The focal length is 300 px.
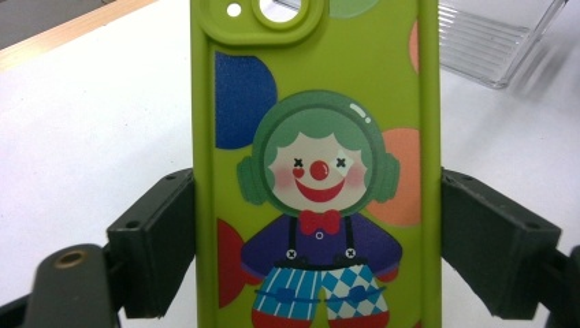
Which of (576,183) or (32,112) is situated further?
(32,112)

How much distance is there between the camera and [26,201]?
0.197 meters

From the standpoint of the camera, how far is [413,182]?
0.268 feet

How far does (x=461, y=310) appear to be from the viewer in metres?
0.148

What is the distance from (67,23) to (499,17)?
0.502 m

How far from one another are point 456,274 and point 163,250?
6.05 inches

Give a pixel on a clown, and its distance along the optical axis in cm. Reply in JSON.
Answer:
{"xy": [318, 170], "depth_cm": 8.1}

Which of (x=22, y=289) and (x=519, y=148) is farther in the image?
(x=519, y=148)

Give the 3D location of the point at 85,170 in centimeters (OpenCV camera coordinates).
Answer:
(-14.6, 0.4, 21.1)

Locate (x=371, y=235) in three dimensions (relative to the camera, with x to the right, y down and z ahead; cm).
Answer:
(2.3, 2.0, 8.2)

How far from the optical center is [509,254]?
61 mm

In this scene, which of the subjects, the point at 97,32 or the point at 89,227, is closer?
the point at 89,227

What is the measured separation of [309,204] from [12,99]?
0.315m

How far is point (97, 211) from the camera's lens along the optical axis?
19.1 centimetres

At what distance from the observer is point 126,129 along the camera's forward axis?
233mm

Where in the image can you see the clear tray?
(484,47)

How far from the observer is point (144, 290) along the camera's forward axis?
2.50 inches

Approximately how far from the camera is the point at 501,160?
0.200 meters

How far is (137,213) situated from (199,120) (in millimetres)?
28
